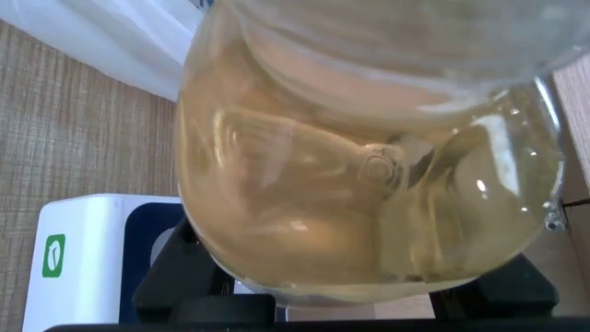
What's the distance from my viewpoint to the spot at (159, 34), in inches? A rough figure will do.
7
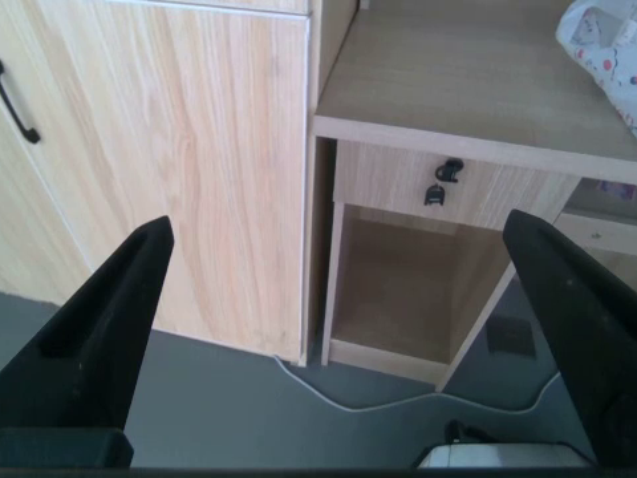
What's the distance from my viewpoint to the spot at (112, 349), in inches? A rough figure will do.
3
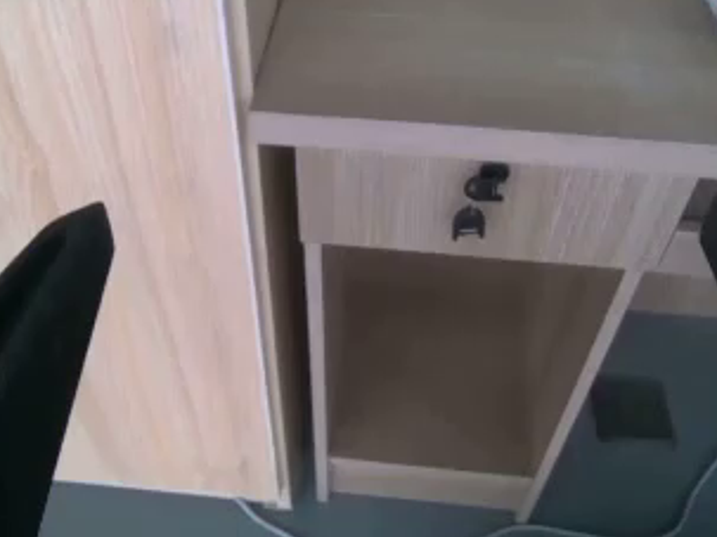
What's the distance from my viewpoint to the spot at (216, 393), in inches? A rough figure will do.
30
